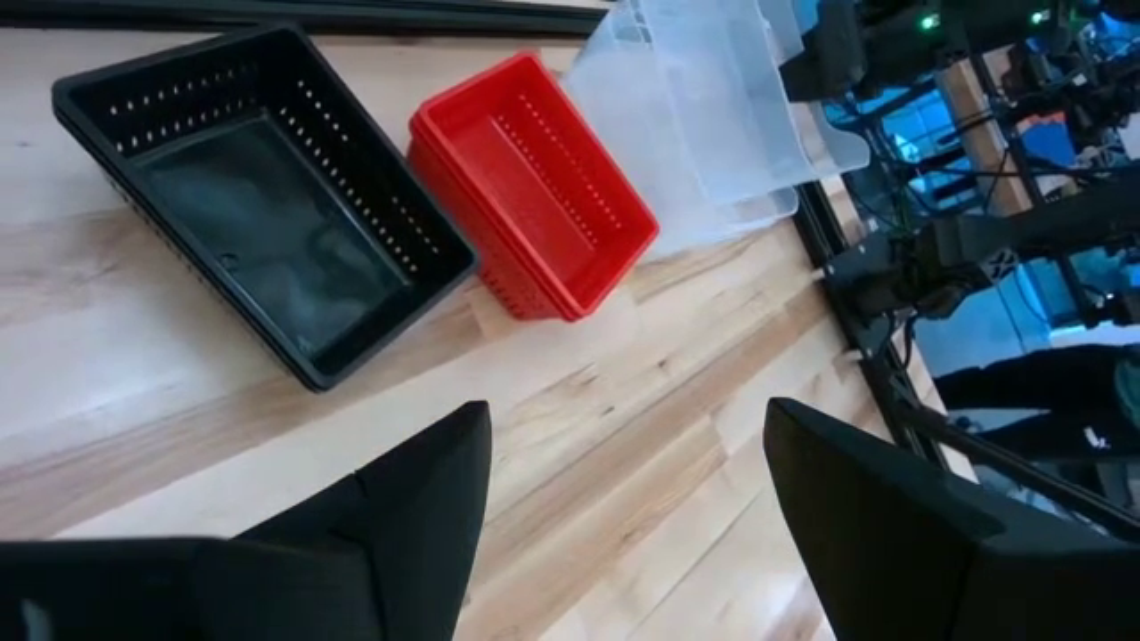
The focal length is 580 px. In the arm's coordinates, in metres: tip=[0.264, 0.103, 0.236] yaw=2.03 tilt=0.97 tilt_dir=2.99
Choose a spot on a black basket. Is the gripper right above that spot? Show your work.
Black basket: pixel (269, 234)
Where the gripper would land: (283, 510)
Error right in the image ~ -0.034 m
Error up in the image ~ 0.144 m
Image right, in the arm's axes = (cos(yaw), sin(yaw)) = (cos(2.03), sin(2.03)) = (-0.443, 0.896)
Image up, in the arm's axes = (-sin(yaw), cos(yaw)) = (-0.896, -0.443)
Move = error right * image right + error up * image up = -0.034 * (-0.443, 0.896) + 0.144 * (-0.896, -0.443) = (-0.114, -0.094) m
New position = tip + move = (0.264, 0.103) + (-0.114, -0.094) = (0.150, 0.009) m
Length of the move = sqrt((-0.114)**2 + (-0.094)**2) = 0.148 m
Lined up (within 0.02 m)? 0.148 >= 0.02, so no
